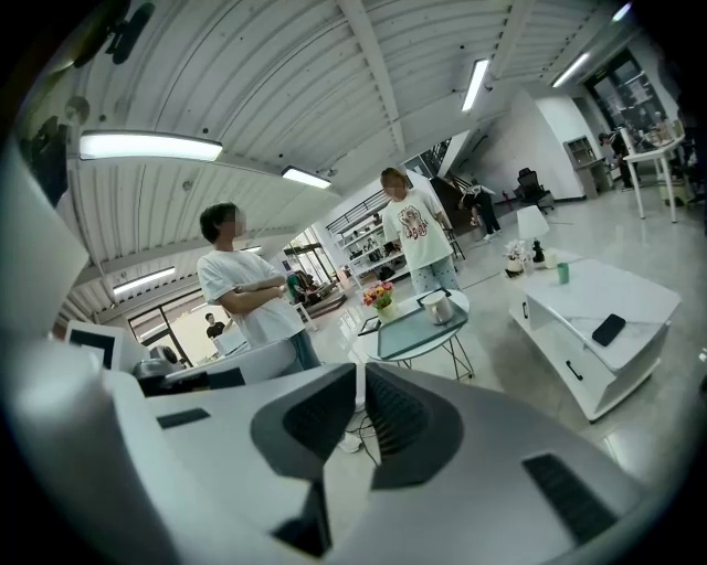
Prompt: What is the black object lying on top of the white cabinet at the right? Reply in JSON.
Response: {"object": "smartphone"}

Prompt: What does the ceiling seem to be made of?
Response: White corrugated metal

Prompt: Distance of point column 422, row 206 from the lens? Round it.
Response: 1.2m

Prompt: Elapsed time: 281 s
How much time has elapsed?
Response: The elapsed time is 281 seconds.

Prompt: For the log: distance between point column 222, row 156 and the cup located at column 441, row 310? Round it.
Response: 2.5m

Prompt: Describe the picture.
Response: A fisheye view over a black-fingered gripper shows a bright indoor space with white furniture, a small round table holding a tray, and several people standing around.

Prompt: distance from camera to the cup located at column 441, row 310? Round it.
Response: 0.5m

